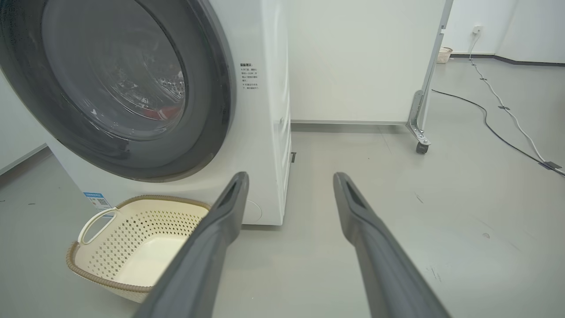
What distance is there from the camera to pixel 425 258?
1.821 ft

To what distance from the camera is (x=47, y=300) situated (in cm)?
51.0

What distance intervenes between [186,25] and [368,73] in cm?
80.2

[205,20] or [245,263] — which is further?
[245,263]

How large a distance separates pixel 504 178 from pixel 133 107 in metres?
1.225

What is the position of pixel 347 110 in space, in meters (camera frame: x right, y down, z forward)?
(0.309, -0.314, 1.024)

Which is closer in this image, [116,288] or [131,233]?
[116,288]

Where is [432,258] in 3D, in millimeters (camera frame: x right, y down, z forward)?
(391, 213, 552)

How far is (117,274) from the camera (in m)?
0.552

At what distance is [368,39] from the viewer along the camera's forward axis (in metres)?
0.848

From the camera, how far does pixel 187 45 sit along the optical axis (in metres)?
0.364

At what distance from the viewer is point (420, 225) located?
640 mm

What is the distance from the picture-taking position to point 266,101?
1.395 ft

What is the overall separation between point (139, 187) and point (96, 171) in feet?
0.383

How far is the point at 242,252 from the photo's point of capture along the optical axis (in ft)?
2.007

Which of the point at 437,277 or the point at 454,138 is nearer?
the point at 437,277

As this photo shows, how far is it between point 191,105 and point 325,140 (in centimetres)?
78.8

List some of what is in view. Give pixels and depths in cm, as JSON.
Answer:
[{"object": "white wall panel", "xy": [353, 66], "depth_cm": 91.0}]
